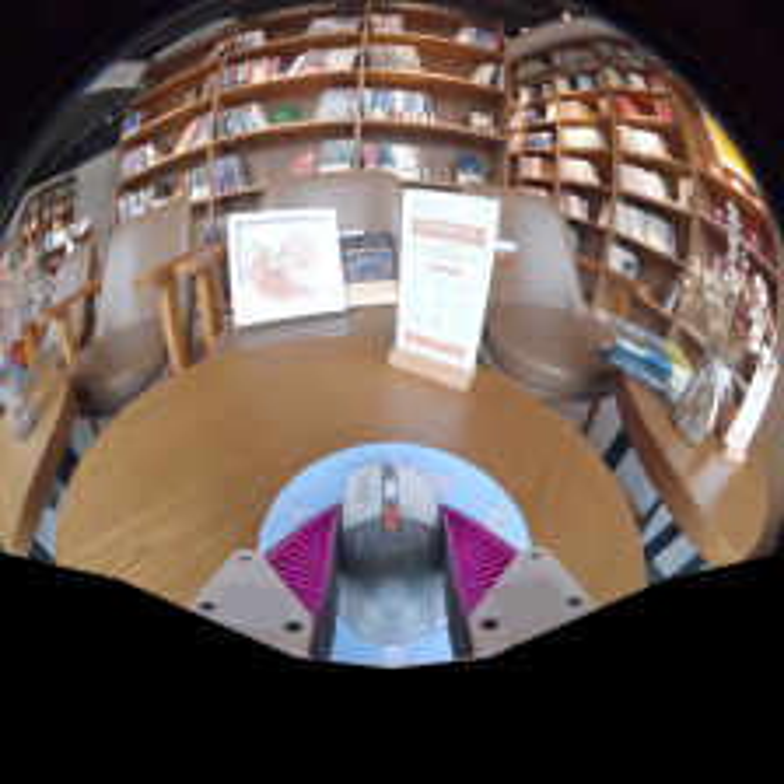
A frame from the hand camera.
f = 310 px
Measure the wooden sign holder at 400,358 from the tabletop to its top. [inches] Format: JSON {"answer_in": 0.7}
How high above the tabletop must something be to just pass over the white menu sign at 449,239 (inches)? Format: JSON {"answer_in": 8.1}
